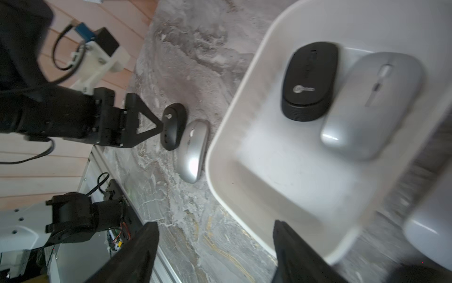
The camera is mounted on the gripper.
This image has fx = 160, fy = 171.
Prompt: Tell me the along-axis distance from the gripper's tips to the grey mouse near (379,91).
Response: 0.101 m

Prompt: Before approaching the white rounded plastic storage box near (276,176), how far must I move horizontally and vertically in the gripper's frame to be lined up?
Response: 0.083 m to the right, 0.055 m down

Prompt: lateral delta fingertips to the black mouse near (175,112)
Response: 0.087 m to the left

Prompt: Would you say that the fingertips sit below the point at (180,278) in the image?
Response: no

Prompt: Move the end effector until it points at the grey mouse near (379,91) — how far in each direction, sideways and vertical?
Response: 0.163 m to the right, 0.057 m up

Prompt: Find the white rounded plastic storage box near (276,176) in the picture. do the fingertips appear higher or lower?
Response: lower

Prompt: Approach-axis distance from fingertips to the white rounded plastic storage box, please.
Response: 0.116 m

